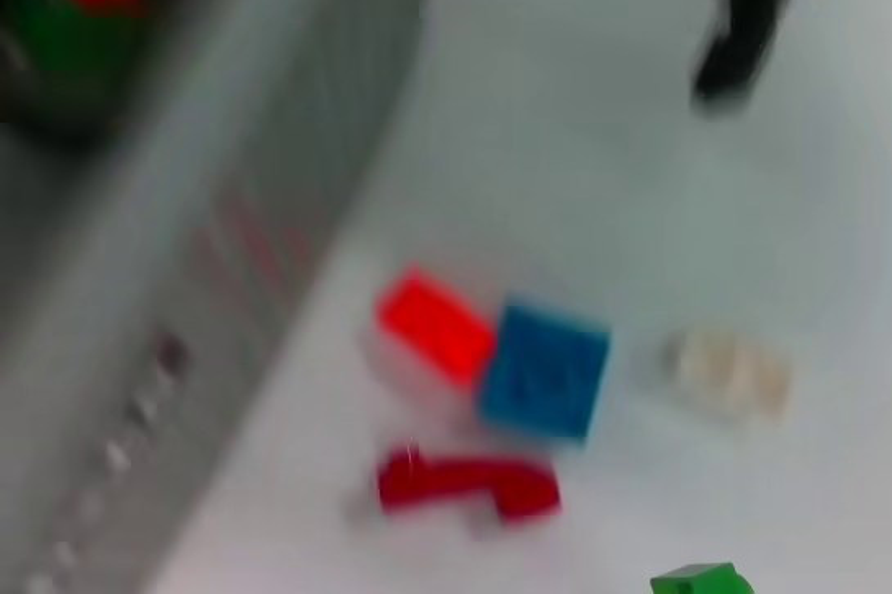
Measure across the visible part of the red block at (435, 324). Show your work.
Physical span: about 3.4 cm
Opposite edges: (388, 289), (486, 362)
Apparent span = sqrt((486 - 388)^2 + (362 - 289)^2) = 122 px
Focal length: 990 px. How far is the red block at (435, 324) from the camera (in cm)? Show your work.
Depth = focal length * physical span / apparent span = 990 * 3.4 / 122 = 27.6 cm
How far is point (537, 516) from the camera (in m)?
0.263
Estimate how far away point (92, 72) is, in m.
0.268
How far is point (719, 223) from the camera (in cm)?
29.7
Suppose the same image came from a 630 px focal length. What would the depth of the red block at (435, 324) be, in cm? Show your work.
Depth = focal length * physical span / apparent span = 630 * 3.4 / 122 = 17.6 cm
